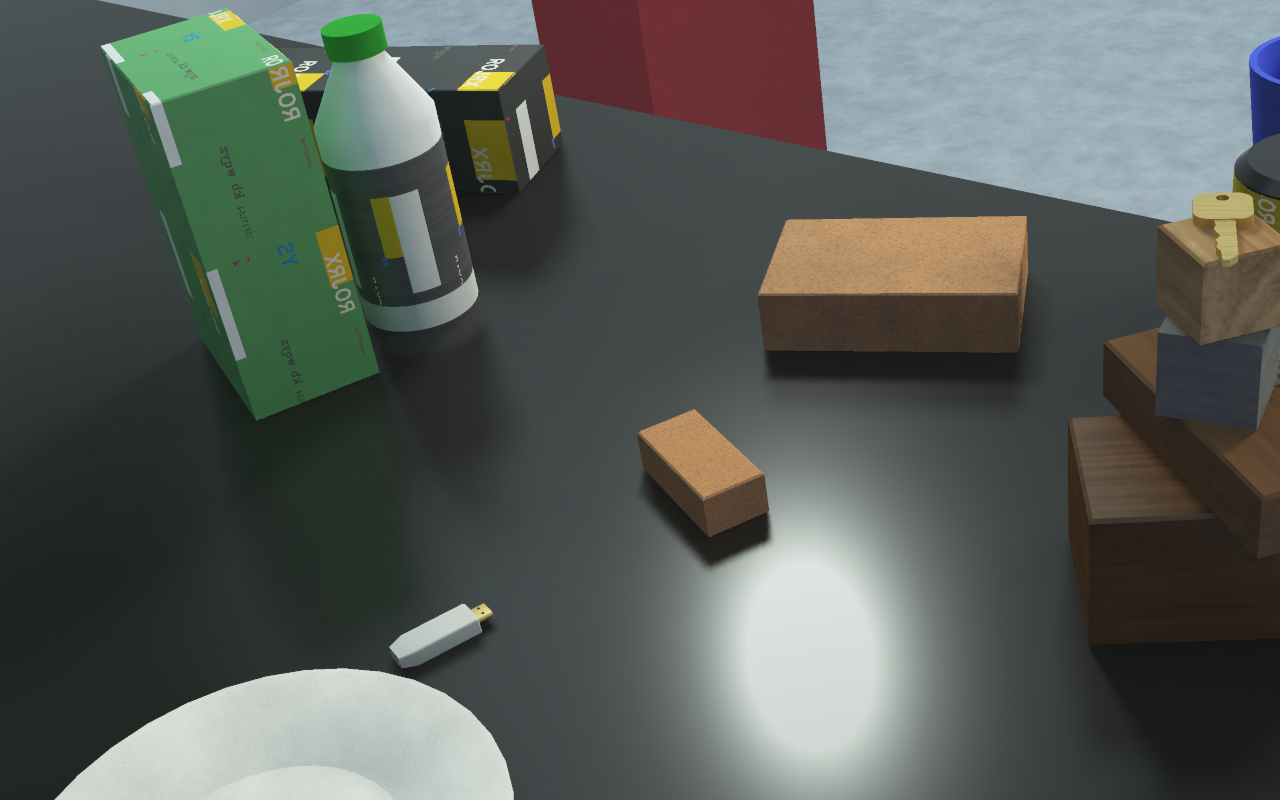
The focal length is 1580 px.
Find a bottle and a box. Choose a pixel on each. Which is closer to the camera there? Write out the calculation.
Bottle: pixel (391, 183), depth ≈ 77.5 cm
Box: pixel (703, 472), depth ≈ 64.2 cm
Comparison: 64.2 < 77.5
Answer: box
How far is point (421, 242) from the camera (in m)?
0.80
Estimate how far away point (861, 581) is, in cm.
60.2
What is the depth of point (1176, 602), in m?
0.54
